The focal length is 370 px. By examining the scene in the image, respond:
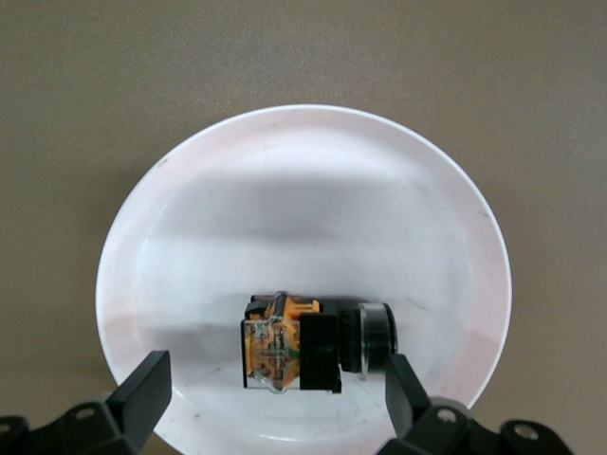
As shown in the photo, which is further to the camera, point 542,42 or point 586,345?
point 586,345

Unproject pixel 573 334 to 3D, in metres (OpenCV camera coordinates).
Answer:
(0.142, 0.056, 0.193)

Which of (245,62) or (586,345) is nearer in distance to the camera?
(245,62)

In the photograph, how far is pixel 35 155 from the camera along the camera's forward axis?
0.163m

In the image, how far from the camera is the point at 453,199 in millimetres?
162

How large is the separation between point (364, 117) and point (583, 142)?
0.366 feet

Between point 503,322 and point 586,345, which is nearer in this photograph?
point 503,322

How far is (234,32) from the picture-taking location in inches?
6.13

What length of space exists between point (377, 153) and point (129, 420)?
13.6 centimetres

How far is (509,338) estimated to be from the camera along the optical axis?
0.192m

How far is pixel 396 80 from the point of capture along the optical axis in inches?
6.40

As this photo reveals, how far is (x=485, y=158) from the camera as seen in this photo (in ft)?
0.563

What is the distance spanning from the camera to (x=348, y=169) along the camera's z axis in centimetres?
16.6

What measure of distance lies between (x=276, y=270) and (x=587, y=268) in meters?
0.158

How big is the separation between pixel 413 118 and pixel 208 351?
15.0 cm

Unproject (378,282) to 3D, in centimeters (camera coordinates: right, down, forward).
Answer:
(3.6, 2.6, 18.0)

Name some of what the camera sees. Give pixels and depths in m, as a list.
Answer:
- orange switch [303, 345]: 0.155 m
- white plate [285, 189]: 0.168 m

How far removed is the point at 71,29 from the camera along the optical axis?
0.501 feet
